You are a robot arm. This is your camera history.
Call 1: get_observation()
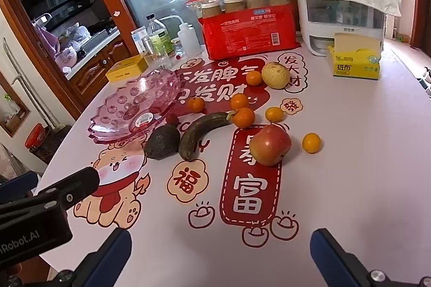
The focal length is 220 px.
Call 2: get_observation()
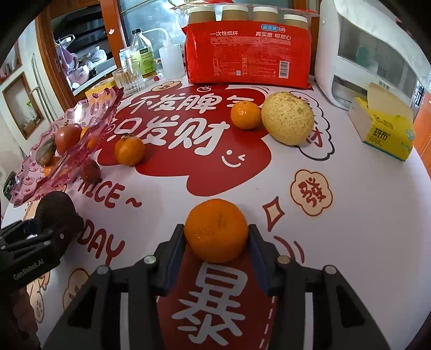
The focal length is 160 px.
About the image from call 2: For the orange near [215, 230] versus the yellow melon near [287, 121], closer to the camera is the orange.
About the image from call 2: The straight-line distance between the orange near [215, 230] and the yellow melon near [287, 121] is 13.5 centimeters.
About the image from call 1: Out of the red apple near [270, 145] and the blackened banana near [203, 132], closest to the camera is the red apple.
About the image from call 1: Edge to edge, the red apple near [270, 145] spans 6.7 centimeters.
